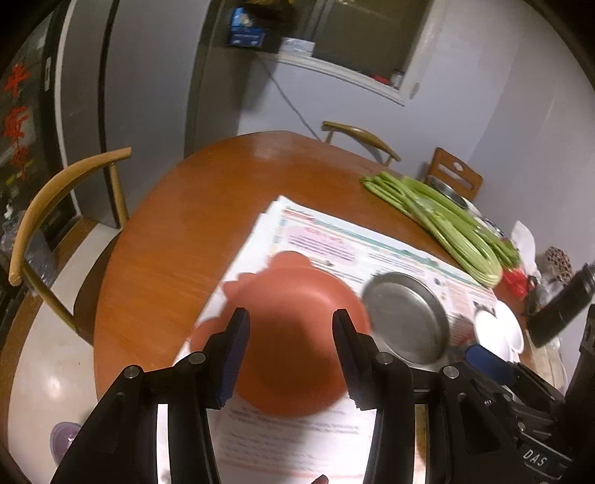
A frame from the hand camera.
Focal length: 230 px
[request] From where the camera sits, does pixel 236,343 lie nearer than pixel 457,305?
[reply] yes
[request] Is the camera closer to pixel 244,179 than to pixel 148,101?
[reply] yes
[request] Tell me how far into the scene pixel 374,147 sits, measured from the camera. Use m.
[reply] ~1.187 m
[request] What's the difference between how far pixel 195,239 is and how far pixel 373,377 is from the camera (m)?
[reply] ~0.193 m
[request] Could you work out the distance between pixel 195,239 and pixel 374,147 (m)?
[reply] ~1.260 m
